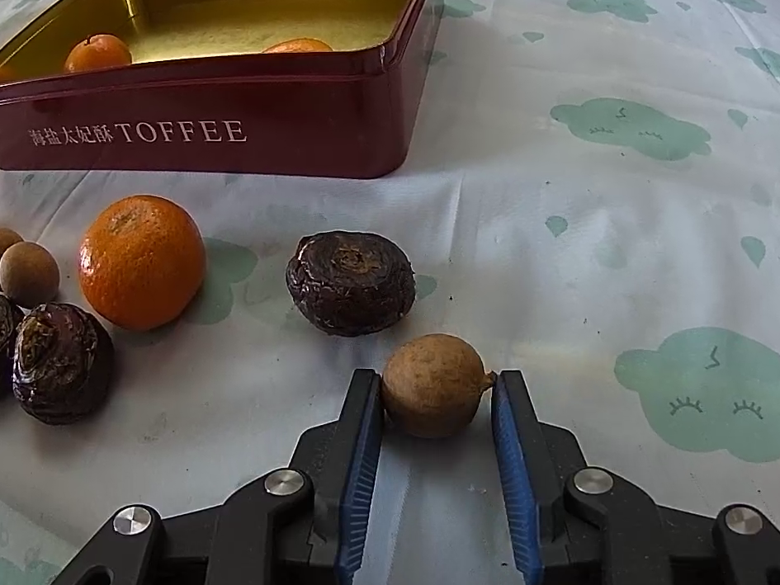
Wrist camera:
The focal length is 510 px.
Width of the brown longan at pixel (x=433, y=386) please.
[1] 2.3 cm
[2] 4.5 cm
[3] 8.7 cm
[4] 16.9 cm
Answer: 1
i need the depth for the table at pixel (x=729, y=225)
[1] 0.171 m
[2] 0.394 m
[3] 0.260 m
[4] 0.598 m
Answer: 1
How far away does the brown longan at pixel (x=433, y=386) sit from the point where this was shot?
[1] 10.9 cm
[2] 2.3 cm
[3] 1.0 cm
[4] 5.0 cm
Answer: 1
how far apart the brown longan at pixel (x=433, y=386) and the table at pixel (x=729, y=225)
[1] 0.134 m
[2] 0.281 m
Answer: 1
